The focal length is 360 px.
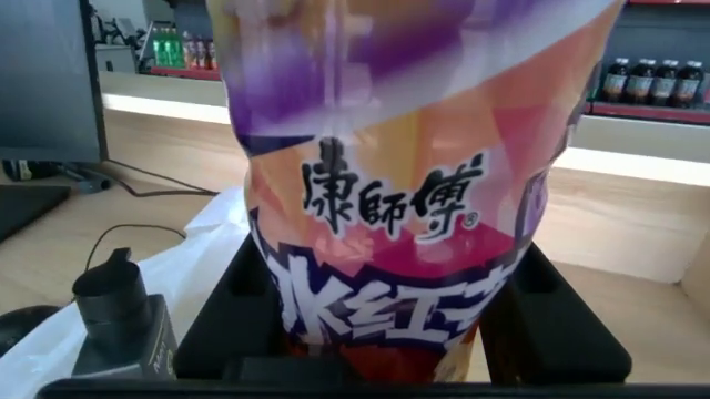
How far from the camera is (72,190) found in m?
0.53

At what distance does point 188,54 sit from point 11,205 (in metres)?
1.32

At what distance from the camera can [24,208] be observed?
0.47m

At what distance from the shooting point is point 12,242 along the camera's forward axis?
42.6 cm

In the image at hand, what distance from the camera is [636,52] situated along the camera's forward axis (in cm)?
138.1

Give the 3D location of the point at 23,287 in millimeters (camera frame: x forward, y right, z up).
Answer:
(361, -333, -87)

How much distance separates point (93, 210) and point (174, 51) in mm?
1341

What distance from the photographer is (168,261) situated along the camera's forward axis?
0.807 ft

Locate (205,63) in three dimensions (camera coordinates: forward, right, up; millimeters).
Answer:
(1602, -663, 615)

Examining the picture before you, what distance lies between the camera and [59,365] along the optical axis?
0.18m

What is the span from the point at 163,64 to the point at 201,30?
0.960ft

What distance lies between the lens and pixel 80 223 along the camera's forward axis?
1.517ft

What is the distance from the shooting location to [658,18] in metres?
1.30

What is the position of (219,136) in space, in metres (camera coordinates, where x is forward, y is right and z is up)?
(0.436, -0.163, 0.078)

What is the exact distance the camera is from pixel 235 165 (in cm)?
45.4
